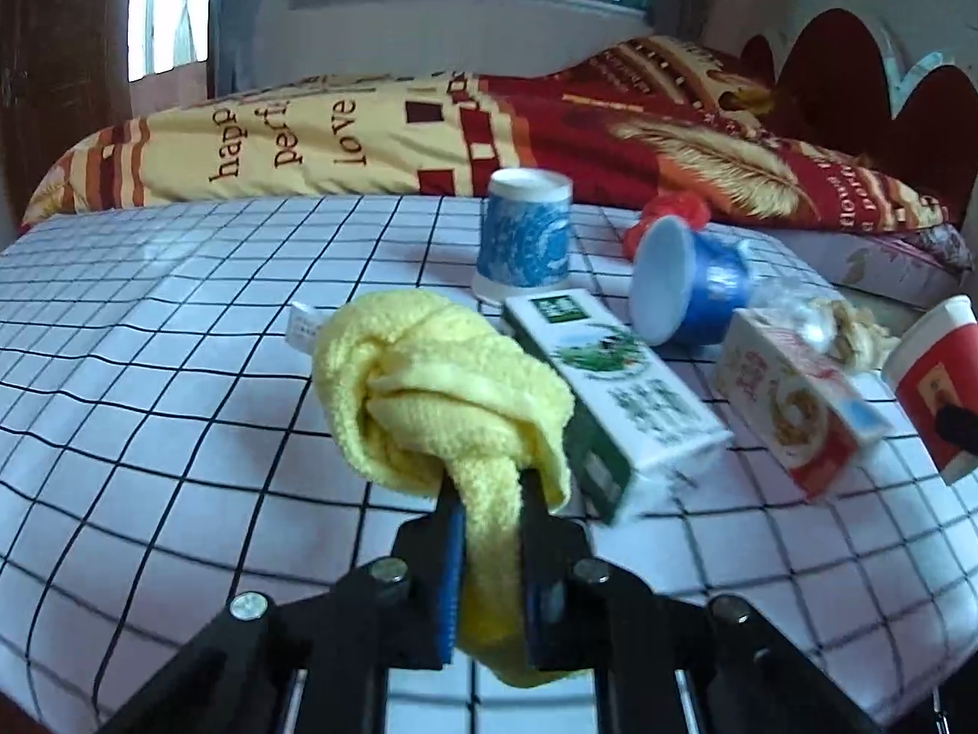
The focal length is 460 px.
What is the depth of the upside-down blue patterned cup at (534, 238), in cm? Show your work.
True size ≈ 6.0 cm
Endpoints: (481, 231), (570, 244)
Size in pixels = √((570 - 481)² + (244 - 231)²) = 90 px
Depth = focal length × true size / size in pixels = 460 × 6.0 / 90 = 30.7 cm
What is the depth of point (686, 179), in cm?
50.2
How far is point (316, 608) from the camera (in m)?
0.07
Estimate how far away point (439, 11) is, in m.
1.46
